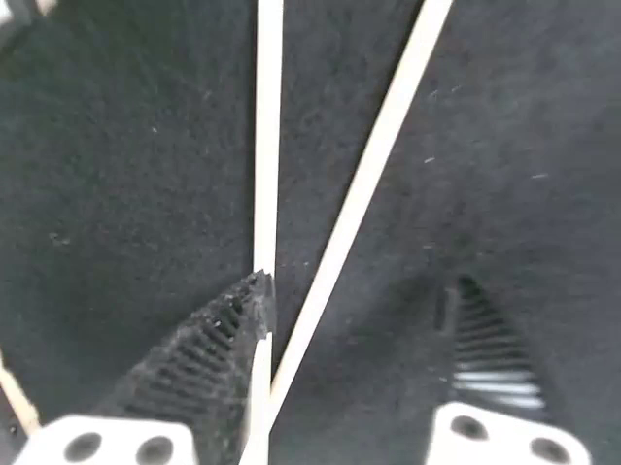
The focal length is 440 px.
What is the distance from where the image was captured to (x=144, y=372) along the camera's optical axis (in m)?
0.089

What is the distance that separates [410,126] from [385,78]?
0.014 metres

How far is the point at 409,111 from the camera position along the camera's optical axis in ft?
0.384

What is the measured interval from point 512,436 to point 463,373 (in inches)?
0.63

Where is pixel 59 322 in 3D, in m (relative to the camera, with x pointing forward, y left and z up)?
(0.135, 0.077, -0.028)

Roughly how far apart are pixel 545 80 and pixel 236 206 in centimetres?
8.9

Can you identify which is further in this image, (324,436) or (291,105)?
(324,436)

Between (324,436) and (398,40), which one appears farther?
(324,436)

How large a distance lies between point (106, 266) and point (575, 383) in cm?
15.8

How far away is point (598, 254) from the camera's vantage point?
13.5cm

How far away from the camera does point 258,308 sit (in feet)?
0.380

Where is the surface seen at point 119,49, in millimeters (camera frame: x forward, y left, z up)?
(109, 47, 46)

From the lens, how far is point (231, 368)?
0.095 meters

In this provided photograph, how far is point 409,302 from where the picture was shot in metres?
0.138

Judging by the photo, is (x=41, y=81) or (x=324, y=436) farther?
(x=324, y=436)

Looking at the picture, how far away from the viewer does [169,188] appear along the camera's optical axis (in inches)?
4.80

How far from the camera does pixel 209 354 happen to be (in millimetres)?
97

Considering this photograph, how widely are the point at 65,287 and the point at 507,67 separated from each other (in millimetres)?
138

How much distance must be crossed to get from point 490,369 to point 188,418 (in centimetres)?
5.9

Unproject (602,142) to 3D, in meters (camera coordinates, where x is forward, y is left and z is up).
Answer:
(0.122, -0.080, 0.025)

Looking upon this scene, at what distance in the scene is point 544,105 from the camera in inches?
4.65
